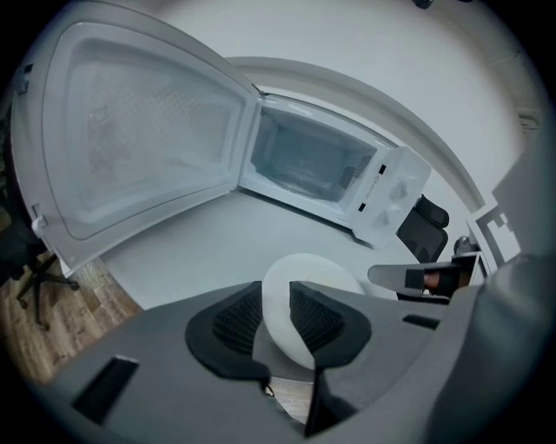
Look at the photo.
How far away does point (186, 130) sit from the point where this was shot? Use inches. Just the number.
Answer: 5.5
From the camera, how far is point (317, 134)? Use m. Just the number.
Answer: 0.435
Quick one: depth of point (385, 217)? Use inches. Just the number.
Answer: 10.2
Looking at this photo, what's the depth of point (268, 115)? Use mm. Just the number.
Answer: 296
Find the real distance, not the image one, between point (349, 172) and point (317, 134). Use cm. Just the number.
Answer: 19.7
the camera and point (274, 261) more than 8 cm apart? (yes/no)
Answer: yes
